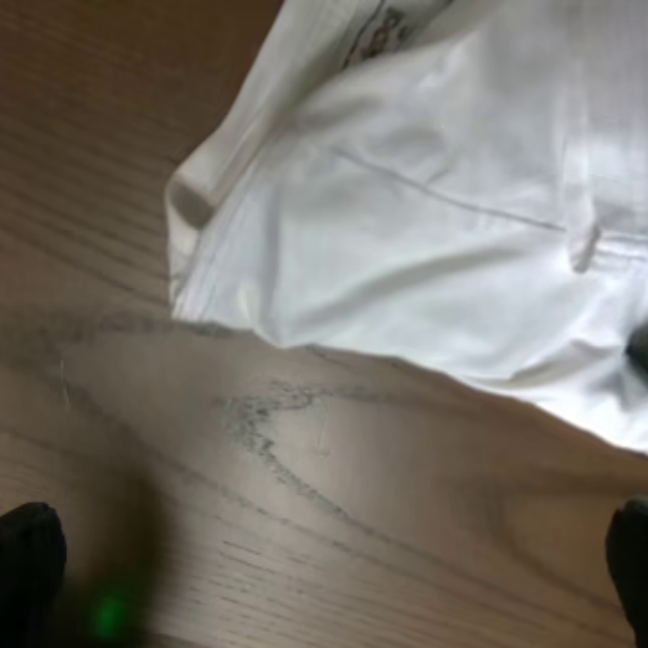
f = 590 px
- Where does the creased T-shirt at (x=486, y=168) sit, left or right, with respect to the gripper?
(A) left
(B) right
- B
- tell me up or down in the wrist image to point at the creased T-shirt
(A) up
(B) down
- A
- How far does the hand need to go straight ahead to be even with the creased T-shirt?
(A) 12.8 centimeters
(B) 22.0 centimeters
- A
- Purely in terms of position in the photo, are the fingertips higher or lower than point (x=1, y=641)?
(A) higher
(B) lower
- A
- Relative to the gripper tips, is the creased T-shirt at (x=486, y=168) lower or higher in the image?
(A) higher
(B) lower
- A
